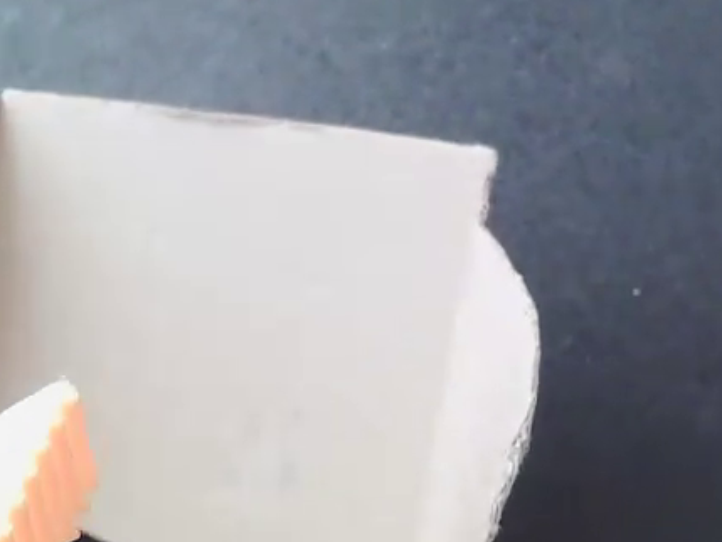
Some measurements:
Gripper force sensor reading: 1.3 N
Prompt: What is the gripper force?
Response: 1.3 N

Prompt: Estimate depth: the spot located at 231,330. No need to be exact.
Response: Somewhere near 23 centimeters.

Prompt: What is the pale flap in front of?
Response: The pale flap is in front of a dark, speckled surface.

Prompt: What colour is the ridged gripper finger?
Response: The ridged gripper finger is orange.

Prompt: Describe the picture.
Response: A pale, cardboard-like flap with a rounded tab is seen over a dark surface, with an orange ridged gripper finger at the lower left.

